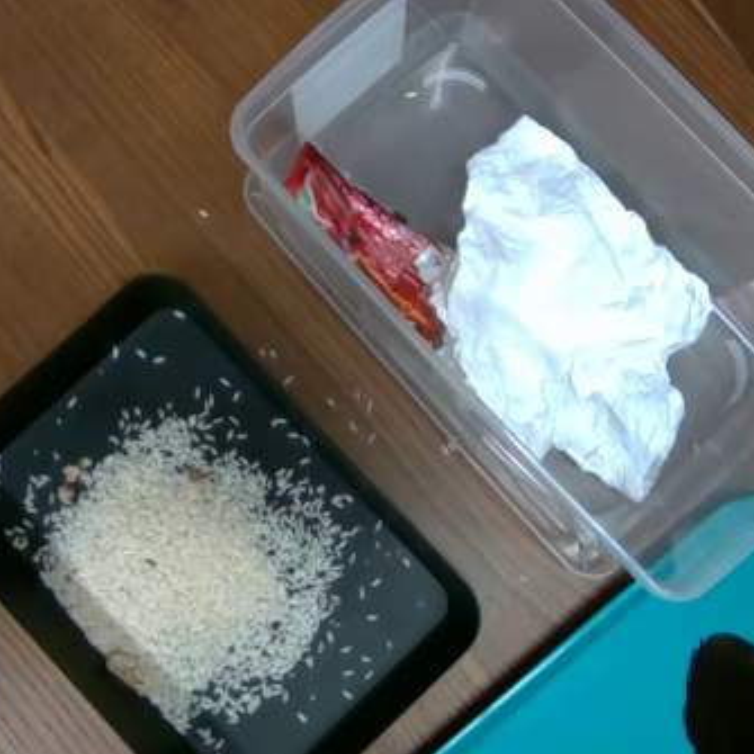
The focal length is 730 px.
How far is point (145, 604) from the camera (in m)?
0.421
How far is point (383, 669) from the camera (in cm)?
42.3
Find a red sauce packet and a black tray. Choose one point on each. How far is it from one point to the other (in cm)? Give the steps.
Red sauce packet: at (372, 235), depth ≈ 42.8 cm
Black tray: at (401, 629), depth ≈ 42.5 cm
Offset in the image plane ≈ 23.0 cm
Depth offset = 42.8 - 42.5 = 0.3 cm
Straight-line distance = √(offset in the image plane² + depth offset²) = √(23.0² + 0.3²) = 23.0 cm
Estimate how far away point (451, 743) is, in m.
0.413
